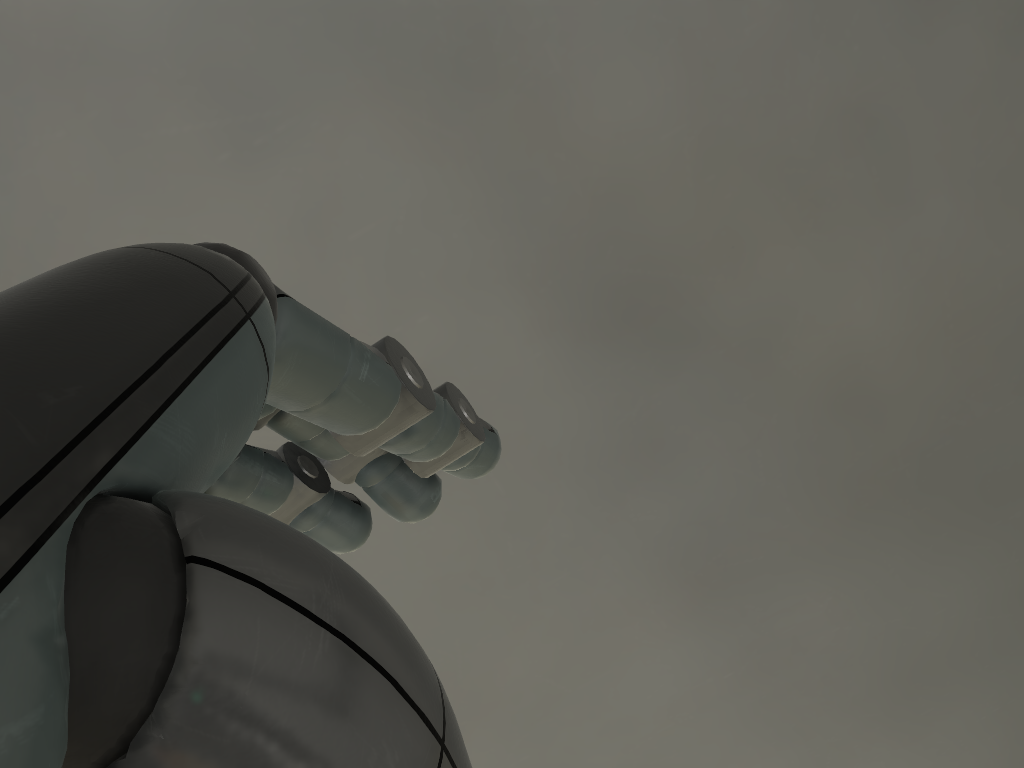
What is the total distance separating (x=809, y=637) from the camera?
73.3 centimetres

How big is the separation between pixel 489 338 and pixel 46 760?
0.477 m

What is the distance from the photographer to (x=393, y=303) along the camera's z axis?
52.1cm

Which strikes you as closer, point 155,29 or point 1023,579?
point 155,29

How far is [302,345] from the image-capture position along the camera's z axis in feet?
0.507

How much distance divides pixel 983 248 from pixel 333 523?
50.8 centimetres

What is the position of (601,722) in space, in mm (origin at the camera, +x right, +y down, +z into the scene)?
(70, 264, 727)

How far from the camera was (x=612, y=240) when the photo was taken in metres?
0.532

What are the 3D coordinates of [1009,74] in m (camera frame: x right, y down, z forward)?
(0.286, -0.178, 0.536)

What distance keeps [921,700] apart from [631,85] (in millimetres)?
605

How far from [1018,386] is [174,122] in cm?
57.1

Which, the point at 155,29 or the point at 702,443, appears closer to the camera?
the point at 155,29

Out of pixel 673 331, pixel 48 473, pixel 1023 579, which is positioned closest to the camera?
pixel 48 473

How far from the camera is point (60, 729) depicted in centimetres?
7.4

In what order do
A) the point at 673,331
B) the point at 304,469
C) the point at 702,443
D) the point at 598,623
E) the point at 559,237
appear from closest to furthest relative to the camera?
the point at 304,469 → the point at 559,237 → the point at 673,331 → the point at 702,443 → the point at 598,623

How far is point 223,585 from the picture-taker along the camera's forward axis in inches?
3.35

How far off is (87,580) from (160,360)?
3.1cm

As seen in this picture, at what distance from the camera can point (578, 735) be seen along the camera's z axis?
728 mm

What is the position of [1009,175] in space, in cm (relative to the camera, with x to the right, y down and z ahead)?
(30.3, -12.7, 56.9)

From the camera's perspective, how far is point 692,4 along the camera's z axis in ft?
1.569

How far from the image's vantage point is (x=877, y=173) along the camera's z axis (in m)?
0.548

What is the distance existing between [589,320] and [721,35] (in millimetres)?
171

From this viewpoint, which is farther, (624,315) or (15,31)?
(624,315)
